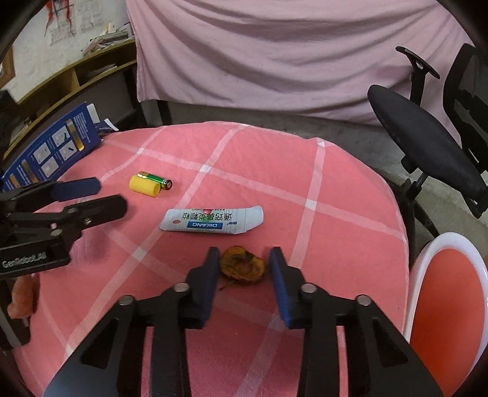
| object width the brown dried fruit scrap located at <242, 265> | 0.030 m |
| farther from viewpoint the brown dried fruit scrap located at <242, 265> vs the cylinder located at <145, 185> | the cylinder |
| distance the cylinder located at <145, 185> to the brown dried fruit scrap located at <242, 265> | 0.113 m |
